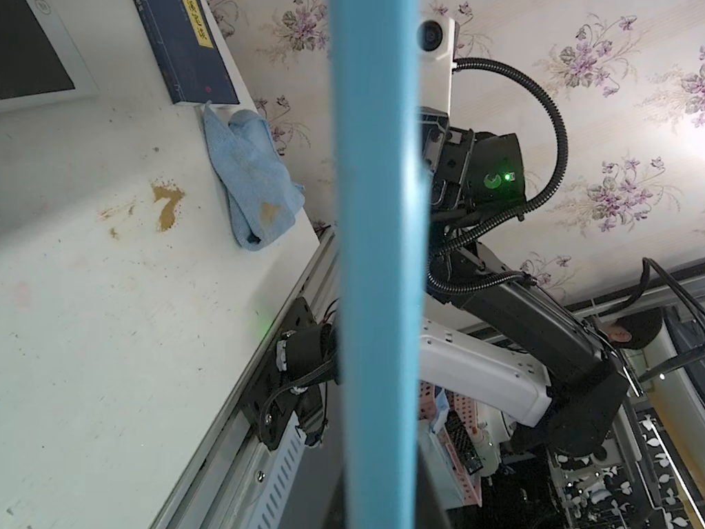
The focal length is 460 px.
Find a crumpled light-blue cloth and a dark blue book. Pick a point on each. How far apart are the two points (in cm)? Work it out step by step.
Crumpled light-blue cloth: pixel (250, 177), depth ≈ 60.6 cm
Dark blue book: pixel (176, 27), depth ≈ 58.2 cm
Gap in the image plane ≈ 19.5 cm
Depth gap = 60.6 - 58.2 = 2.4 cm
Straight-line distance = sqrt(gap in the image plane^2 + depth gap^2) = sqrt(19.5^2 + 2.4^2) = 19.6 cm
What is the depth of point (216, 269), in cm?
51.7
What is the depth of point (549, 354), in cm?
48.8
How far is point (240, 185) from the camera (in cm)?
59.1
